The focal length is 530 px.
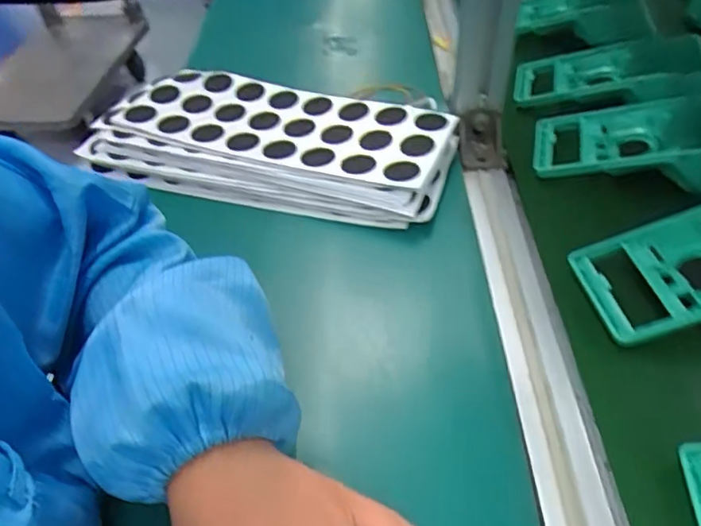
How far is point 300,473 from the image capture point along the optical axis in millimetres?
256

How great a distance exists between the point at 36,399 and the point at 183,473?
0.09 meters

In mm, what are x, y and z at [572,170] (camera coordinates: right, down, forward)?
(191, -80, 454)

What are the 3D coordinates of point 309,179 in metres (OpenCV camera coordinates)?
(-0.033, -0.067, 0.428)

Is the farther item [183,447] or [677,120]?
[677,120]

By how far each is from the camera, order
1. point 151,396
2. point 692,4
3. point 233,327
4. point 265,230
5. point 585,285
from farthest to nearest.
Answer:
point 692,4, point 265,230, point 585,285, point 233,327, point 151,396

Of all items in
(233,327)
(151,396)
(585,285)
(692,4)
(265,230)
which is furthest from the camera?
(692,4)

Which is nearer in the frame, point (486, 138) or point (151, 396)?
point (151, 396)

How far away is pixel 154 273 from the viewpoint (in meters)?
0.28

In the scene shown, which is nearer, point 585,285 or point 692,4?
point 585,285

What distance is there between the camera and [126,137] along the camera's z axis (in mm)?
478

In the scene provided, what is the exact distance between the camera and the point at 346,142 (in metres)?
0.45

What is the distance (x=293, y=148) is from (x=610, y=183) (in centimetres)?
27.6

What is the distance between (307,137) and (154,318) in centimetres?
25.6

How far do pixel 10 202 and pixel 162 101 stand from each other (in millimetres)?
271

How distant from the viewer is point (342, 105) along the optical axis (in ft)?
1.61

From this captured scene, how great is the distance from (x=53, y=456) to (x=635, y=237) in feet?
1.30

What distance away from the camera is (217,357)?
253 millimetres

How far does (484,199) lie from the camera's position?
445 mm

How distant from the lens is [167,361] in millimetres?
246

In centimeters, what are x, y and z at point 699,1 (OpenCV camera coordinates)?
(43.5, -32.6, 65.9)

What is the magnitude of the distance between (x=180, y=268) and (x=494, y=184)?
0.28 m

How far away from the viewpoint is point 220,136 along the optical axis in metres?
0.47
